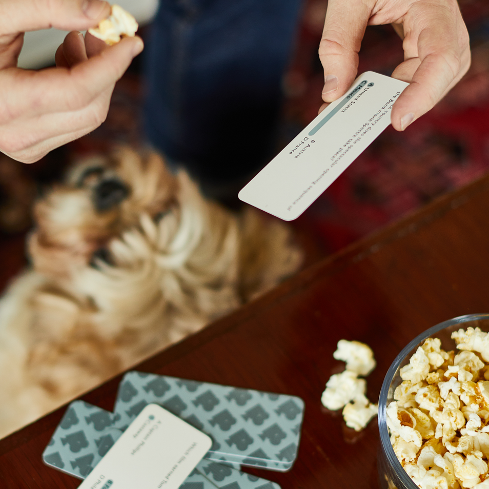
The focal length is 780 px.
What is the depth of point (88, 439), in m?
0.692
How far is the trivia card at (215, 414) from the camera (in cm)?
70.6
